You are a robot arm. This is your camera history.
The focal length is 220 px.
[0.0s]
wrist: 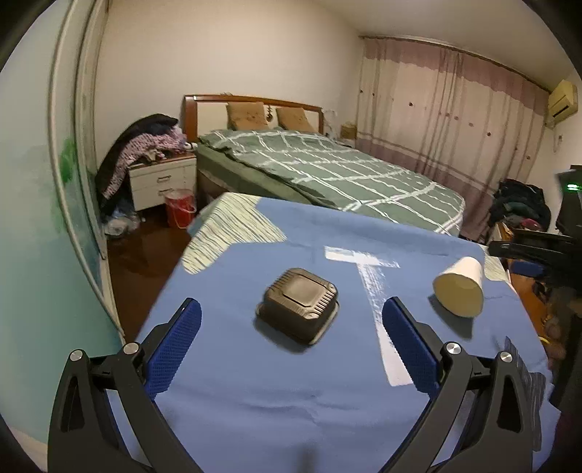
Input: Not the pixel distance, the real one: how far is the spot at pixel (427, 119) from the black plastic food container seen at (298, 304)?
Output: Just about 10.6 feet.
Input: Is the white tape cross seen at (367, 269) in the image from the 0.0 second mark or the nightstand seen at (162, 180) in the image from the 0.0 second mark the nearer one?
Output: The white tape cross, I think.
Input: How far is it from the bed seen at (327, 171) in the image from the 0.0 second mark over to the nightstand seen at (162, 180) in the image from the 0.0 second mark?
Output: It's about 4.1 feet.
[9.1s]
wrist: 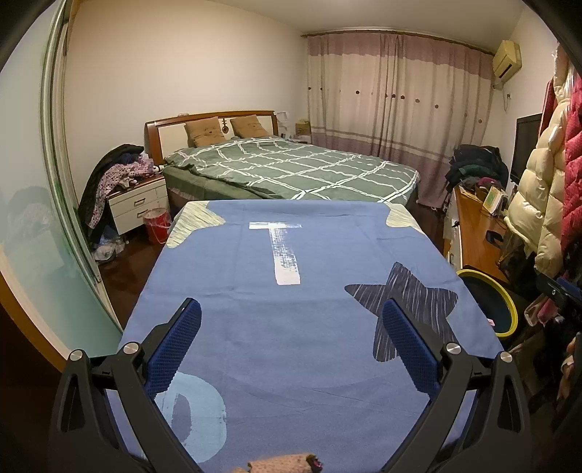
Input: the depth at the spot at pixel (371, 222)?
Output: It's 1.7 feet away.
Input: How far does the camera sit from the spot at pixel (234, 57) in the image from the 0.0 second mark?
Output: The camera is 5.4 feet from the spot at pixel (234, 57) in the image from the 0.0 second mark.
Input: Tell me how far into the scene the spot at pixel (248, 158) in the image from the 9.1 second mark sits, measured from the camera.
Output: 6.3 feet.
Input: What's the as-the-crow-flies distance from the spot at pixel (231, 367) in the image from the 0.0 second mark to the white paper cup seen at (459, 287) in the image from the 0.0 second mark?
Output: Estimated: 0.9 feet.
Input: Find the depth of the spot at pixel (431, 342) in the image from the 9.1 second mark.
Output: Roughly 0.2 feet.
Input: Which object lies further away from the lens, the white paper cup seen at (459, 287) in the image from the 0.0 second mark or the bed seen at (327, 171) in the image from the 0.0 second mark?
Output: That would be the bed.
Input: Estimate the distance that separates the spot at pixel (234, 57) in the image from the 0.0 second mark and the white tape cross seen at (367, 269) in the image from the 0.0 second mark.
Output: It's about 7.9 feet.
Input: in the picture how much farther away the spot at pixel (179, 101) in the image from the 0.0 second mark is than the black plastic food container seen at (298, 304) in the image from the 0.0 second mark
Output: Looks like 4.6 feet.
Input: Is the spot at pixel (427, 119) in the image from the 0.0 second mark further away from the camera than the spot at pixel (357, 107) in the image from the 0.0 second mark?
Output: No
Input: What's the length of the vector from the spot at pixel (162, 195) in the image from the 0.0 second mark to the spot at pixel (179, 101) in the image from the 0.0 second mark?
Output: About 3.0 feet.
